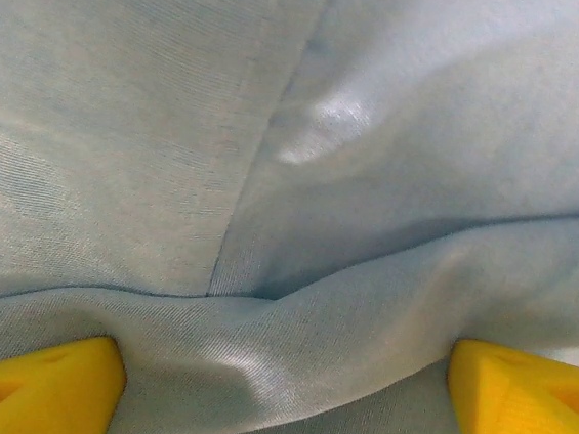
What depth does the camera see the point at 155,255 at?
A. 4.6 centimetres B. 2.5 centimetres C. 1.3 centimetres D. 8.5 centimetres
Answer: D.
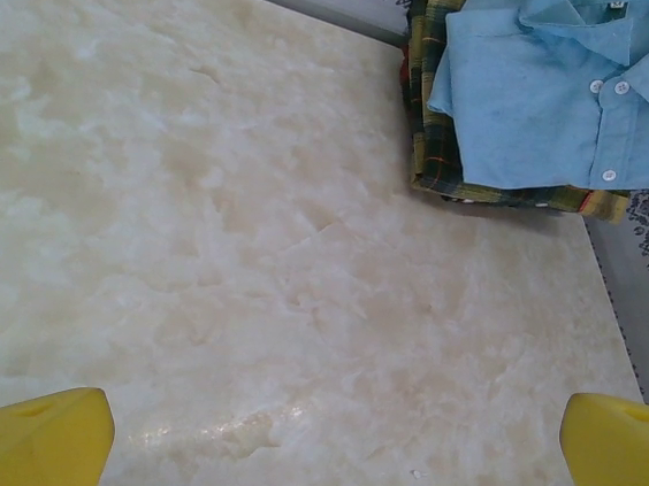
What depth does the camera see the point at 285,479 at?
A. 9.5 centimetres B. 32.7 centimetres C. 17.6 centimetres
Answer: B.
